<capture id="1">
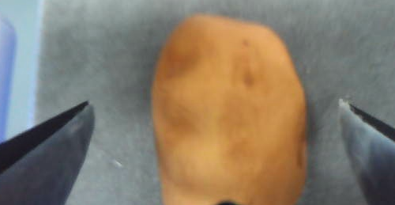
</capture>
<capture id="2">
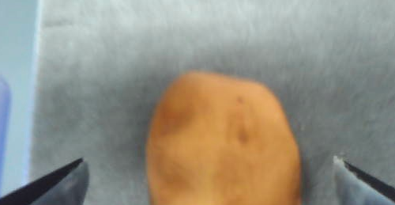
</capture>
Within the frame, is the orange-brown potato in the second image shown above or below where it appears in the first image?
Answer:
below
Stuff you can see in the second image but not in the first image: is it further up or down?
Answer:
up
